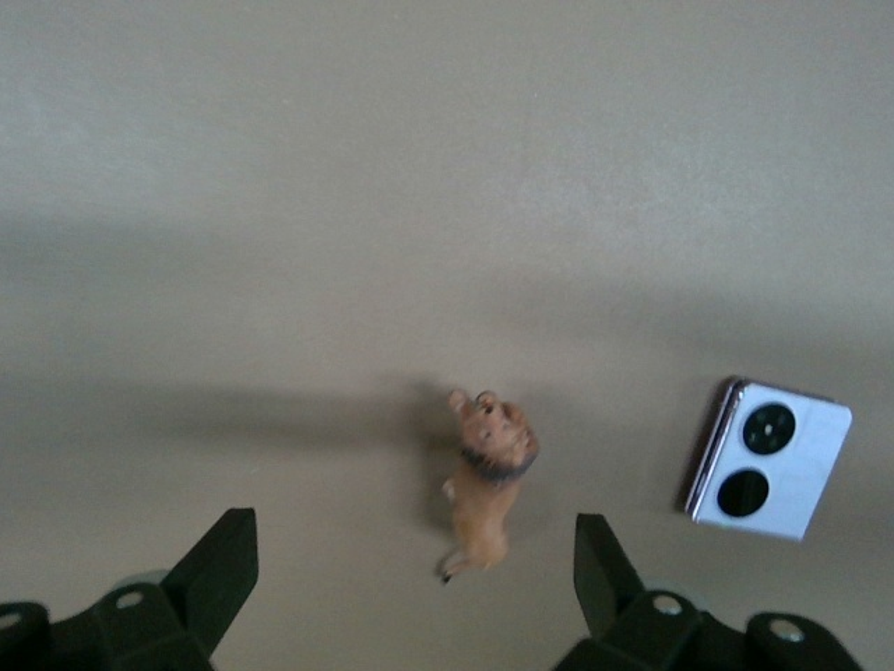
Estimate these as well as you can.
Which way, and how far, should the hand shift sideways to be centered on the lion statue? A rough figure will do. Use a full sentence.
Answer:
Compared with the fingertips, the lion statue sits off to the side by 27 mm to the right.
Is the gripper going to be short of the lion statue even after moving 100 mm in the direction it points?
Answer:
no
